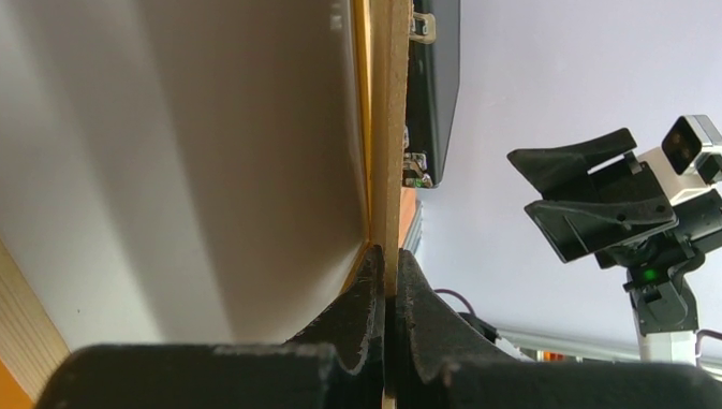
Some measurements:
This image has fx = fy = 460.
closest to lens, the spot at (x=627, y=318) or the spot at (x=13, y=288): The spot at (x=13, y=288)
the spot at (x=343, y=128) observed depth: 37 centimeters
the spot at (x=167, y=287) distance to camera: 20 centimeters
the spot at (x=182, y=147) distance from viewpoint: 20 centimeters
